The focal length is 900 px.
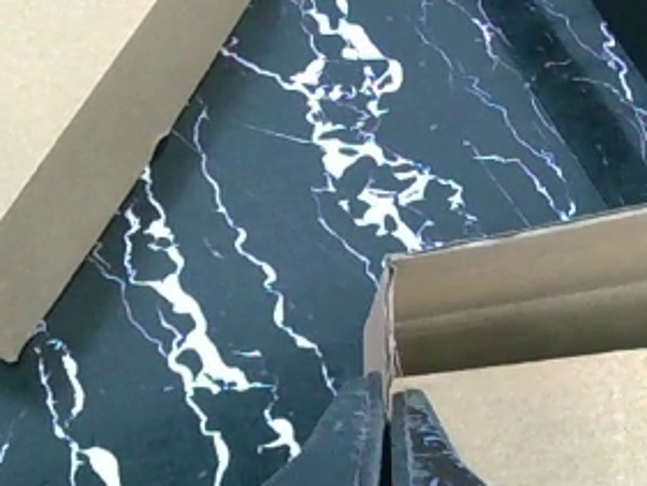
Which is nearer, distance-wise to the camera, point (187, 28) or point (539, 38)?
point (187, 28)

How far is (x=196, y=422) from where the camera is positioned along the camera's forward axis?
0.360 meters

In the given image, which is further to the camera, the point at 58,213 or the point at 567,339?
the point at 58,213

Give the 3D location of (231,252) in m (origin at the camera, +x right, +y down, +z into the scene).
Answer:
(-0.039, 0.004, 0.399)

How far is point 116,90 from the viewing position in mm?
382

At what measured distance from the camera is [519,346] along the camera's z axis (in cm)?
18.4

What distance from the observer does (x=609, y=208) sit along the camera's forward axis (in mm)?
406

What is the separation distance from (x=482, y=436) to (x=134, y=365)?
0.247 m

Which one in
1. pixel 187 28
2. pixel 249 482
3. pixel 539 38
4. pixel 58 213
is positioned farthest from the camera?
pixel 539 38

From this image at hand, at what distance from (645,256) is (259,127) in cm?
28.4

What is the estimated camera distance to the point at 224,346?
1.236 ft

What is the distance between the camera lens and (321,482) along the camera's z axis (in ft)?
0.318

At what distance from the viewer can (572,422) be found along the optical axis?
15.0 cm

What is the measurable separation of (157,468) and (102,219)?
0.114 meters

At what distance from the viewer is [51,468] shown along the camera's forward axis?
353mm

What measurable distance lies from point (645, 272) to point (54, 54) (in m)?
0.276

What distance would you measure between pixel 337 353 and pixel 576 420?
0.227 m

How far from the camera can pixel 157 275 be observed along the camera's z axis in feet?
1.293

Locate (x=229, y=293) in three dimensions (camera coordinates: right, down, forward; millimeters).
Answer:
(-39, 22, 389)

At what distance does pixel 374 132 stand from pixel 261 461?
0.543 feet

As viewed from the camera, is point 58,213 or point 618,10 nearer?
point 58,213

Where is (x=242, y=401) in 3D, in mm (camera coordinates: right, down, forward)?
(-32, 64, 364)

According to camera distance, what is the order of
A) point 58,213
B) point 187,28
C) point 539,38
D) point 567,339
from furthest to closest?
point 539,38 → point 187,28 → point 58,213 → point 567,339
